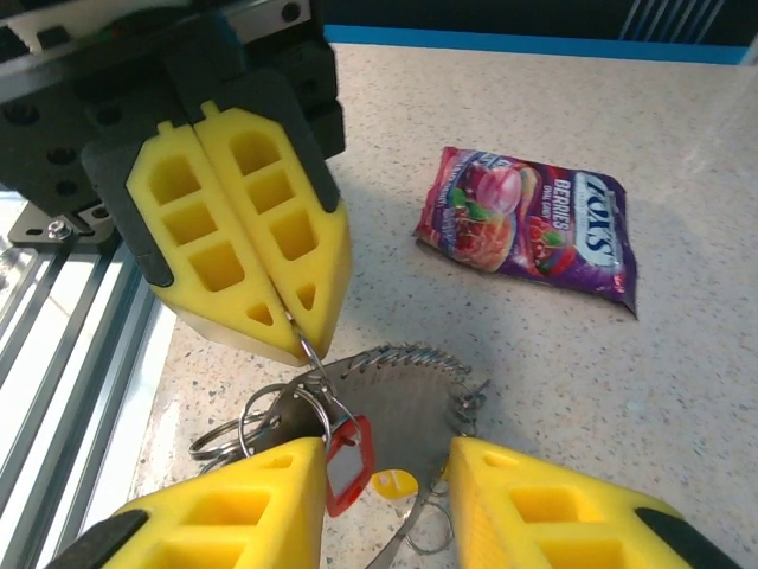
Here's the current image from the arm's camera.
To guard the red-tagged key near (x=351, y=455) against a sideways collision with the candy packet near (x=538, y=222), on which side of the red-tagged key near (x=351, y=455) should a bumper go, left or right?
Right
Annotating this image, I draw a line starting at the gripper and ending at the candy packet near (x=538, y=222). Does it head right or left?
Right
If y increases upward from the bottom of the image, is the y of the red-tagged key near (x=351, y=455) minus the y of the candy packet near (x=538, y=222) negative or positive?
Negative
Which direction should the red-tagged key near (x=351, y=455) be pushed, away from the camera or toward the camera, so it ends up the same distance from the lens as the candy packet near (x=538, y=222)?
Away from the camera
